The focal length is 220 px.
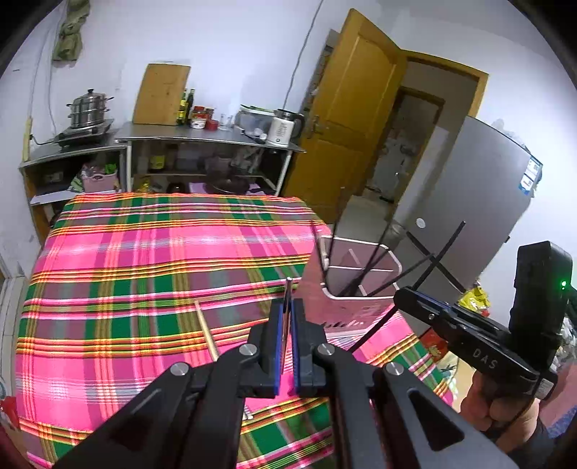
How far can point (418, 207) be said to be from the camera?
2.528 meters

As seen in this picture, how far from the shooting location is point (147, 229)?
0.415 meters

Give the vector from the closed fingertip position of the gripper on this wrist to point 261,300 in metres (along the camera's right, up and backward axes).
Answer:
(-0.040, -0.056, -0.245)

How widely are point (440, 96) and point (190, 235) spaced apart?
326.9 centimetres

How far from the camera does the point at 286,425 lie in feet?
0.722

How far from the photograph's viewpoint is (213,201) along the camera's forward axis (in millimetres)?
584

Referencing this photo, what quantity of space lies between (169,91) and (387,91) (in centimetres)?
172.6

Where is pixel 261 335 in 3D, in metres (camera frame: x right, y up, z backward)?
(-0.010, -0.037, -0.089)

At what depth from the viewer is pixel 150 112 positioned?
41.32 inches

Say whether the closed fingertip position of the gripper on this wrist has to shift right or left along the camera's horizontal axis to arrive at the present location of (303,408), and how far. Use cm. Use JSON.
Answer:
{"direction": "right", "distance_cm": 2.5}

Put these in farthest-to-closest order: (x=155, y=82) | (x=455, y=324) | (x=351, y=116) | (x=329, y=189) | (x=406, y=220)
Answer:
(x=406, y=220) > (x=329, y=189) > (x=351, y=116) > (x=155, y=82) > (x=455, y=324)

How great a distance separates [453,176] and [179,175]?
5.423ft

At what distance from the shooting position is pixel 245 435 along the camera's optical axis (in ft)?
0.645

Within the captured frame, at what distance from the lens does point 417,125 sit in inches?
101.31

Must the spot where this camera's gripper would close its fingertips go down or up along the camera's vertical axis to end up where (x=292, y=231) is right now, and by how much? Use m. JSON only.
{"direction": "up", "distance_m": 0.078}

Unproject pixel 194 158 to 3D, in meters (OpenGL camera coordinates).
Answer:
(-0.635, 0.629, -1.375)

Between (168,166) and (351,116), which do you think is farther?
(351,116)

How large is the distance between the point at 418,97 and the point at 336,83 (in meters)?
2.088

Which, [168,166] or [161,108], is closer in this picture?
[161,108]

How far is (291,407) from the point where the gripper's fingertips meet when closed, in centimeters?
21.0

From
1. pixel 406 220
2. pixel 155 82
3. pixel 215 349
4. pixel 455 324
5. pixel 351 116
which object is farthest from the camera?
pixel 406 220

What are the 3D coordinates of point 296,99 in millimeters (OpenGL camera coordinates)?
(96, 1224, -1535)

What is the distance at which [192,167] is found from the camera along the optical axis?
4.609ft

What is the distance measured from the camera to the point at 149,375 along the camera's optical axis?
0.214m

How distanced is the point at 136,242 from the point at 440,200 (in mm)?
1243

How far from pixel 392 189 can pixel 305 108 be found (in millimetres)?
2811

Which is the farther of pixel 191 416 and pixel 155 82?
pixel 155 82
